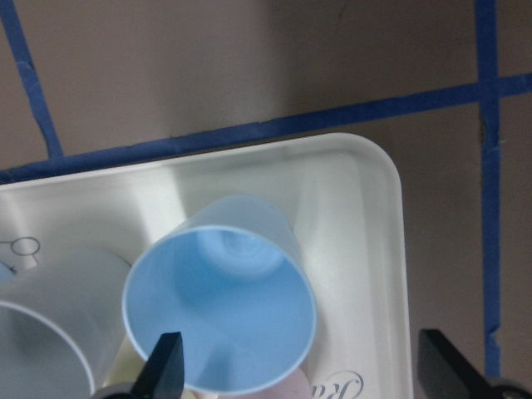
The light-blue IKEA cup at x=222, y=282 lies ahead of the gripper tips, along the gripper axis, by 2.5 inches.
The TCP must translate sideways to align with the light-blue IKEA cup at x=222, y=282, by 1.6 inches left.
